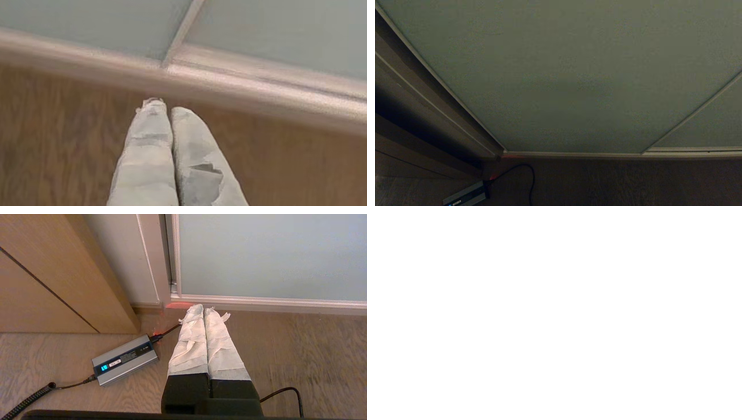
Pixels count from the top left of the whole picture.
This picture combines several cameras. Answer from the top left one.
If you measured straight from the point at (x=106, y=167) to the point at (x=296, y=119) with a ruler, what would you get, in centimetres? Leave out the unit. 37.2
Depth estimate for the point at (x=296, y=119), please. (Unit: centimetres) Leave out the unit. 88.3
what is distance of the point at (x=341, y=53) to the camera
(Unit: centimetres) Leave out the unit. 74.3
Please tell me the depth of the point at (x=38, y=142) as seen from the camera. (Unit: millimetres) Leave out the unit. 727
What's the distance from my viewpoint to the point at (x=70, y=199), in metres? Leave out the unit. 0.708
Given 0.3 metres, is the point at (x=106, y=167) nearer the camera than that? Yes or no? No
